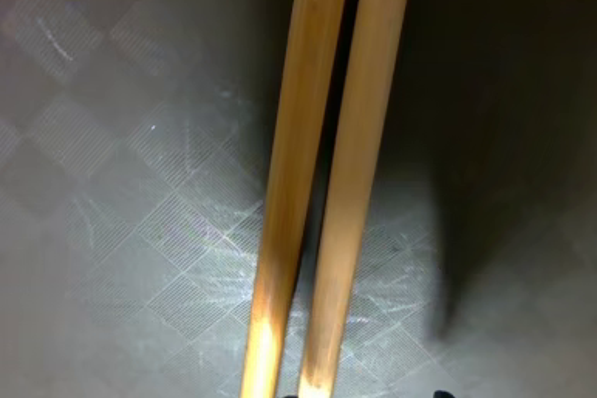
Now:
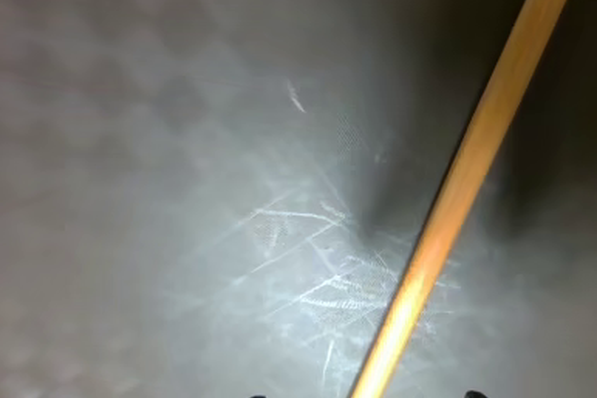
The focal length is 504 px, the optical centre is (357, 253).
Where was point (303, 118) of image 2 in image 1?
[83, 72]
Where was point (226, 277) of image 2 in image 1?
[50, 294]
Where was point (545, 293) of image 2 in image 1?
[437, 252]
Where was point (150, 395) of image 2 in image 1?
out of view
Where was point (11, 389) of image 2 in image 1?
out of view
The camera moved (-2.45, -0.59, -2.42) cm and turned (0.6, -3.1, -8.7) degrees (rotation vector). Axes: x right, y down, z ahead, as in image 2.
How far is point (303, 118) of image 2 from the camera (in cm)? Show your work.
In image 1: (83, 72)
Lens distortion: small
Corrected for the turn = (83, 72) rotated by (-0.6, 3.1, 8.7) degrees = (147, 46)
Parallax in x = 147 - 303 = -156 px
Pixels from centre = 147 - 357 = -210 px
Depth = (focal length * move right - pixels from centre * move ahead) / parallax = (504 * (-2.45) - (-210) * (-2.42)) / (-156) = (-1234.8 - 508.2) / (-156) = -1743 / (-156) = 11.2 cm
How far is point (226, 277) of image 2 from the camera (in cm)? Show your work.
In image 1: (50, 294)
Lens distortion: small
Corrected for the turn = (50, 294) rotated by (-0.6, 3.1, 8.7) degrees = (83, 254)
Parallax in x = 83 - 226 = -143 px
Pixels from centre = 83 - 357 = -274 px
Depth = (focal length * move right - pixels from centre * move ahead) / parallax = (504 * (-2.45) - (-274) * (-2.42)) / (-143) = (-1234.8 - 663.08) / (-143) = -1897.88 / (-143) = 13.3 cm
